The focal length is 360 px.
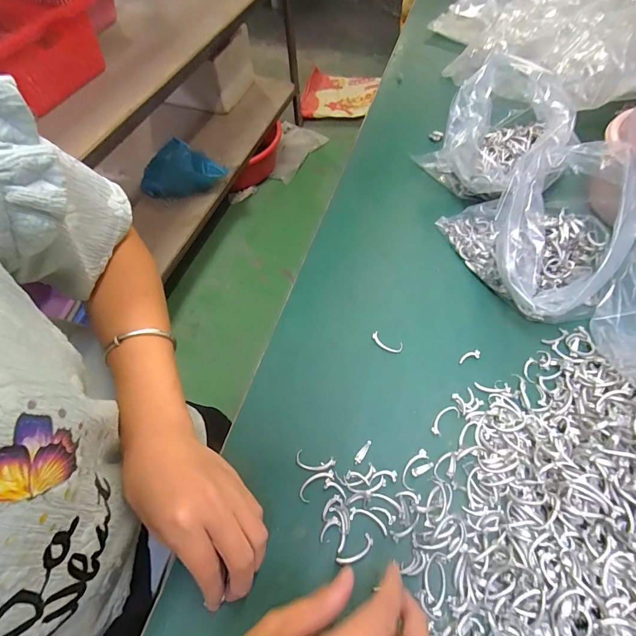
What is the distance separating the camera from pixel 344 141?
155.2cm

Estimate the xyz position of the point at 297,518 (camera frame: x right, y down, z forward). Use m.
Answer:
(-0.015, 0.153, 0.274)

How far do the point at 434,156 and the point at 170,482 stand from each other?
0.454 meters

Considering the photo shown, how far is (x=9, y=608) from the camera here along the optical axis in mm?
164

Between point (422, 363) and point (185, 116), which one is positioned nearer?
point (422, 363)

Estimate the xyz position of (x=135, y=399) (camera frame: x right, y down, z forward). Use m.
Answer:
(-0.140, 0.062, 0.275)

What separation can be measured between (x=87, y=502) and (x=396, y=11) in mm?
2576

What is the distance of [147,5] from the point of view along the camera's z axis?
3.455ft

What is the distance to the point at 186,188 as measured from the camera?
3.788ft

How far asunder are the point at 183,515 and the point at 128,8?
139.6cm

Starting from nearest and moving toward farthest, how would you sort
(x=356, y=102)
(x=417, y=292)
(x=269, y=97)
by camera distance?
(x=417, y=292) → (x=269, y=97) → (x=356, y=102)

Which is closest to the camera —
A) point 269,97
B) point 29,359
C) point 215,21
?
point 29,359

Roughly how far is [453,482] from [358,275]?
21.8 centimetres

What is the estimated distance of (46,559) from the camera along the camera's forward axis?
18.0 centimetres

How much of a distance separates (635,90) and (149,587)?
29.37 inches

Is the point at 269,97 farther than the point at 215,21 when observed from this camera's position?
Yes

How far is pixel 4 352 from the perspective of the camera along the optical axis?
16.6 cm

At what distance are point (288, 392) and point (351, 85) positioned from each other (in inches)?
72.65

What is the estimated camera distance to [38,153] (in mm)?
197

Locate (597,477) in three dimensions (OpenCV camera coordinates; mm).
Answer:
(197, 112, 250)

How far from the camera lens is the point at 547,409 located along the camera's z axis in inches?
12.21

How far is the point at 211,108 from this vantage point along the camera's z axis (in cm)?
140.7

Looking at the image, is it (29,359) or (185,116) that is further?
(185,116)
